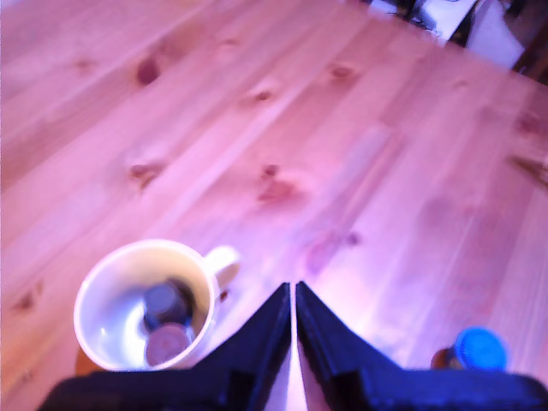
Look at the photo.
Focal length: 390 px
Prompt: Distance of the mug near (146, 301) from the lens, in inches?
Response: ~10.6in

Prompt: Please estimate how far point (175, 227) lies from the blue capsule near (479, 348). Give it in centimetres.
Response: ~26.3cm

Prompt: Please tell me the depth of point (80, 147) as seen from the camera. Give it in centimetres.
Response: ~38.9cm

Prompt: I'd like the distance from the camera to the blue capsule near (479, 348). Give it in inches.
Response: ~11.1in

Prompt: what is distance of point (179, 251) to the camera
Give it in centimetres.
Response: ~25.5cm

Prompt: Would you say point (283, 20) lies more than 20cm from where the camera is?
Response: Yes

